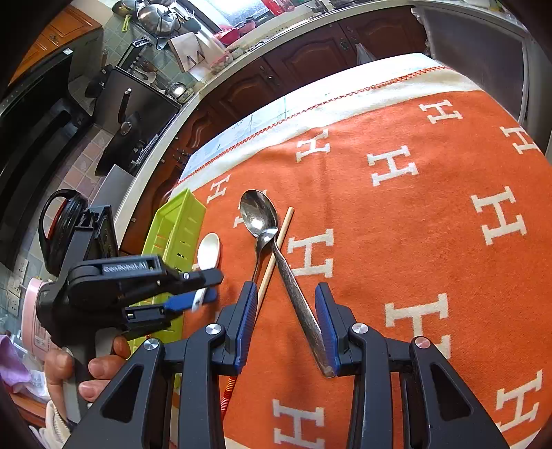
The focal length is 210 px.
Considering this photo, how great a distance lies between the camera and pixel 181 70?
763 mm

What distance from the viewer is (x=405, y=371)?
64 millimetres

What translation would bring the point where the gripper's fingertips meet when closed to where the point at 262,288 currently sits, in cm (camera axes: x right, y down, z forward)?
(-2.3, 1.1, 6.3)

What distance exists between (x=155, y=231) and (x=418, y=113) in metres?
0.45

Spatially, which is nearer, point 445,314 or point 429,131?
point 445,314

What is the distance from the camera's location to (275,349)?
161mm

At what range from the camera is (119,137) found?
560 millimetres

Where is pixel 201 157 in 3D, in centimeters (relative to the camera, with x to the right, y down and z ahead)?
(-21.8, -20.6, 49.0)

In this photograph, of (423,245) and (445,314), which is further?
(423,245)

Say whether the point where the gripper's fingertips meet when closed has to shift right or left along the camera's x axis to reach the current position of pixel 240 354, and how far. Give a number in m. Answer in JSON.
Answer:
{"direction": "left", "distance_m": 0.018}

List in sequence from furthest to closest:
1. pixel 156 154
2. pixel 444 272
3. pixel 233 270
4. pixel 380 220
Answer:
pixel 156 154
pixel 233 270
pixel 380 220
pixel 444 272

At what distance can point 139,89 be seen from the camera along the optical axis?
23.94 inches

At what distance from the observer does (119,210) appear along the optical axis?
17.48 inches

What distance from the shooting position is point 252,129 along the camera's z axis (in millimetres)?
393

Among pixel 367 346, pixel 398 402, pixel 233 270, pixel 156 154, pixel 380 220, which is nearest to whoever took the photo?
pixel 367 346

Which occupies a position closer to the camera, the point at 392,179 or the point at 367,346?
the point at 367,346

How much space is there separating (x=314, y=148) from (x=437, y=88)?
0.21m

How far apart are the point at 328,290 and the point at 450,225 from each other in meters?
0.11

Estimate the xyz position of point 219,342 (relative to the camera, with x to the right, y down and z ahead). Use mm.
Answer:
(-26, 41, 73)

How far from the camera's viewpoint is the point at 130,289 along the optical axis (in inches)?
4.86

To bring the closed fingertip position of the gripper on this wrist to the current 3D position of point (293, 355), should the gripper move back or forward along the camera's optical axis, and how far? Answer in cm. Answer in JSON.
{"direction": "forward", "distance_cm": 2.1}

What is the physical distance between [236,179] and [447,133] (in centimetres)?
29.4

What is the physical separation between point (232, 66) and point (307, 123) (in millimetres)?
765

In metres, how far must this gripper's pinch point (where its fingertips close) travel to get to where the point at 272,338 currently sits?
0.06

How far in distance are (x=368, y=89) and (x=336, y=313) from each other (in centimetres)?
32.1

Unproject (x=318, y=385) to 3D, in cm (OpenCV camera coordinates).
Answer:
(2.4, 11.0, 12.8)

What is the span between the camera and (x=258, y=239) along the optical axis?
0.22 meters
